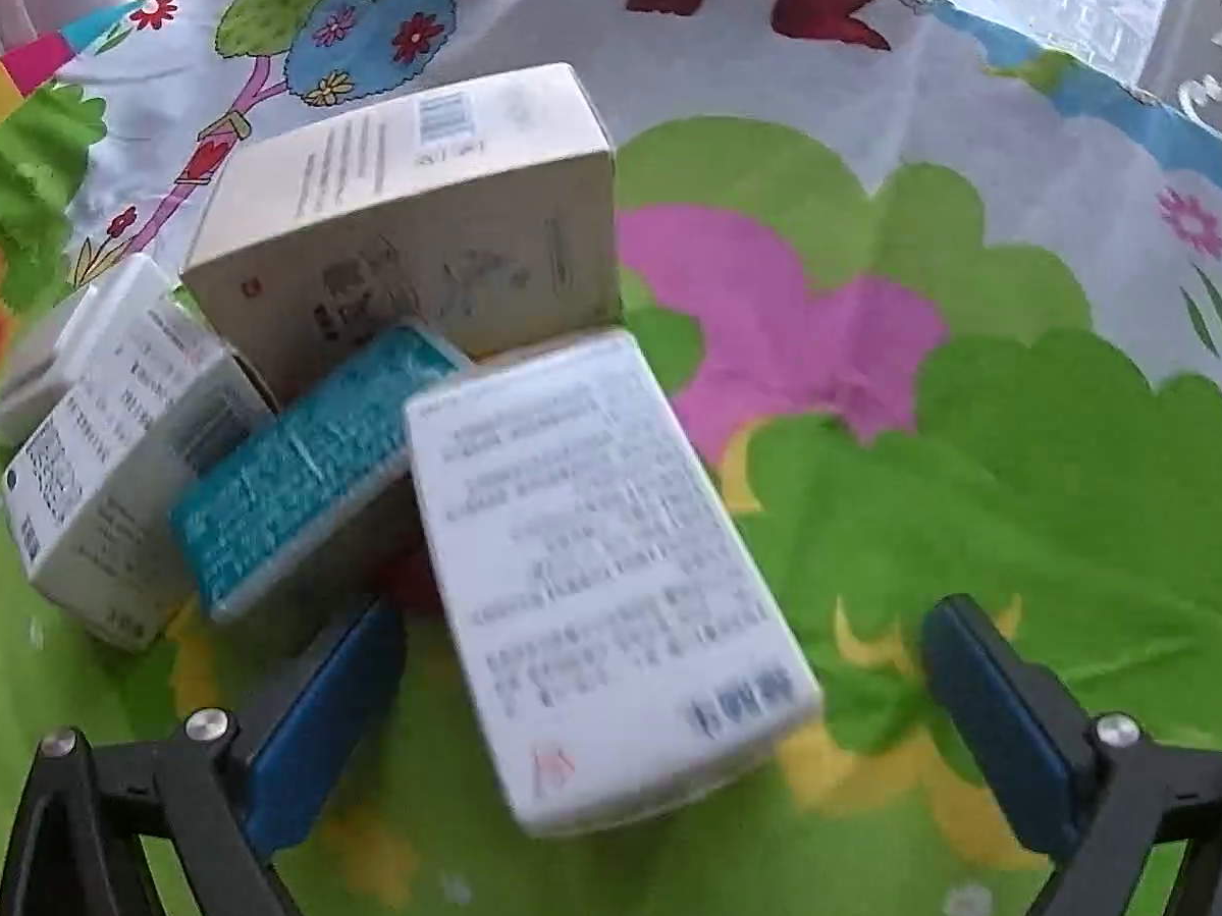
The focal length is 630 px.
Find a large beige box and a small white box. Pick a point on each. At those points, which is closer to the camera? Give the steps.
Large beige box: at (455, 208), depth ≈ 11.6 cm
Small white box: at (631, 653), depth ≈ 7.1 cm
Compare the depths: 7.1 < 11.6
Answer: small white box
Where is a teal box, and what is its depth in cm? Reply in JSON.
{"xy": [302, 479], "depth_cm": 10.0}
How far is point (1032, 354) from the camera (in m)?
0.138
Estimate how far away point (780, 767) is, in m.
0.097
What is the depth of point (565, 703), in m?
0.067
